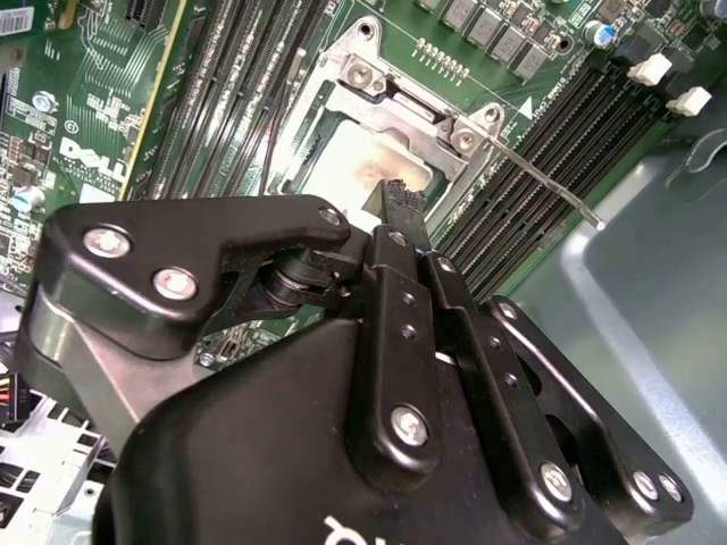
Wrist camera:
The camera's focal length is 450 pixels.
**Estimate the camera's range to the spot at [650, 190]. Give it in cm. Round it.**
18

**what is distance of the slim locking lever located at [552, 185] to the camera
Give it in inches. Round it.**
7

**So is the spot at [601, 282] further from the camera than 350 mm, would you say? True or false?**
False.

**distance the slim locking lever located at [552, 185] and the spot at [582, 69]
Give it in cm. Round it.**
4

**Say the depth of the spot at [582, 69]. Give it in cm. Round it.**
16

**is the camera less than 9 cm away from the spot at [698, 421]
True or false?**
False.

